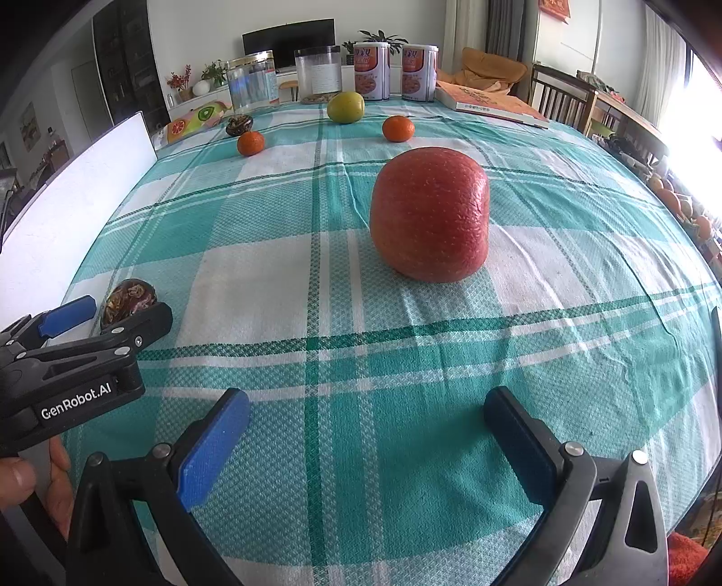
pixel [554, 149] range from camera (centimetres) = 30
pixel [456, 363] depth (from camera) (centimetres) = 12
point-to-point distance pixel [398, 199]–pixel [177, 219] (centimetres) = 20
distance between pixel [554, 149] and pixel [456, 363] (centimetres) = 41
far object pixel [192, 394] vs pixel [177, 219] = pixel [177, 219]
far object pixel [398, 199] vs pixel [407, 504] = pixel [398, 199]
range to pixel [132, 337] (centimetres) = 10
